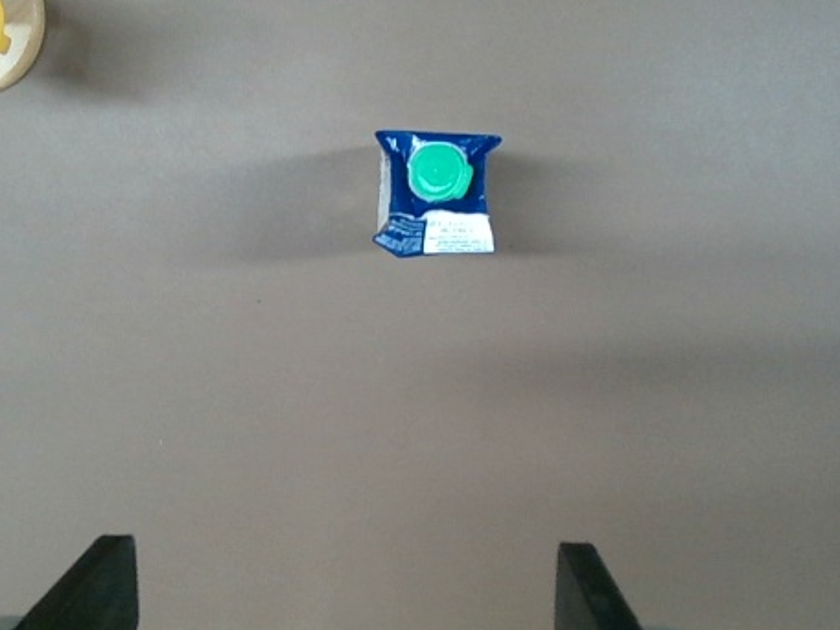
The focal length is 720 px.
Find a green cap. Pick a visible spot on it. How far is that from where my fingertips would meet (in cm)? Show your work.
Where the fingertips would meet: at (347, 581), depth: about 16.4 cm
Green cap: at (437, 166), depth: about 38.8 cm
Ahead = object depth - fingertip depth = 38.8 - 16.4 = 22.4 cm
Right of the fingertips: about 3.5 cm
Down from the fingertips: about -14.1 cm
Total distance = sqrt(ahead^2 + right^2 + down^2) = sqrt(22.4^2 + 3.5^2 + (-14.1)^2) = 26.7 cm
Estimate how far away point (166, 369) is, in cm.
61.8
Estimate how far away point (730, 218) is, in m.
0.591
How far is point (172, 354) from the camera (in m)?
0.615
